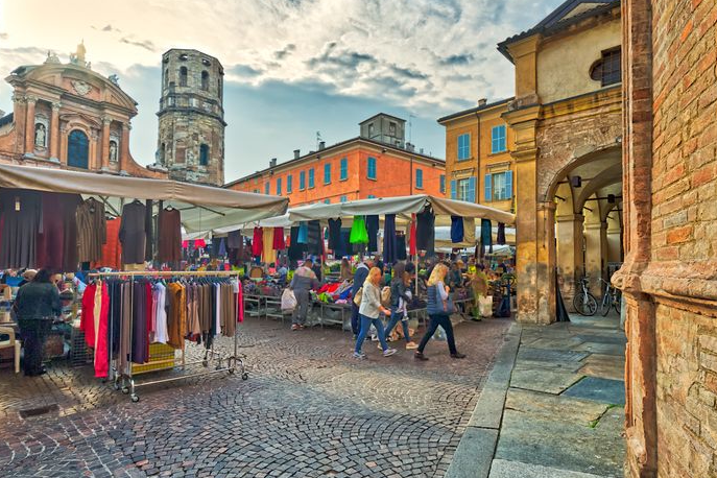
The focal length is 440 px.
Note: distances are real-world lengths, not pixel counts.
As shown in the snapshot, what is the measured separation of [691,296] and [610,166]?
1073 centimetres

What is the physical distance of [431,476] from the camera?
3.46m

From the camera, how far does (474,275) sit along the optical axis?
11404mm

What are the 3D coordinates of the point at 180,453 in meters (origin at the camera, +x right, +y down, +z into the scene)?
(-1.54, 1.88, 4.01)

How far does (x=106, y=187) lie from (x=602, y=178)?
12.4m

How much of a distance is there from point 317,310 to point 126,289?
236 inches

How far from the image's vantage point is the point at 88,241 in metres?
6.72

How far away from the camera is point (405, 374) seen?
6397 millimetres

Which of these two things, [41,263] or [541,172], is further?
[541,172]

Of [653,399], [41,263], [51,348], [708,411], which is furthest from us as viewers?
[51,348]

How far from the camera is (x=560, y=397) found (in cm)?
511

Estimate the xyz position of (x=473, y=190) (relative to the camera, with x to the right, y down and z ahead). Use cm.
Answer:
(670, -279, 2443)

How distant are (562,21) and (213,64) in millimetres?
33721

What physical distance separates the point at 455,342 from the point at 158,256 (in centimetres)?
547

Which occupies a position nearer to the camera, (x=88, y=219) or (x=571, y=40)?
(x=88, y=219)

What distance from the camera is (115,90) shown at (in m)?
30.8

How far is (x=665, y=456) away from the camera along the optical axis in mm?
2454

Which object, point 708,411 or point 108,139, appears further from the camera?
point 108,139

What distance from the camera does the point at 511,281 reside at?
14.0 metres

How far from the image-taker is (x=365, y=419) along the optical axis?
15.3 ft

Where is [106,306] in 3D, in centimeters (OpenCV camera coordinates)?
(-293, 79, 547)

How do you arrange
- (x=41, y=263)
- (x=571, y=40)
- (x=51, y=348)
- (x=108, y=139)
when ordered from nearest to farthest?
(x=41, y=263) → (x=51, y=348) → (x=571, y=40) → (x=108, y=139)

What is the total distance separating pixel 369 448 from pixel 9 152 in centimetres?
3051
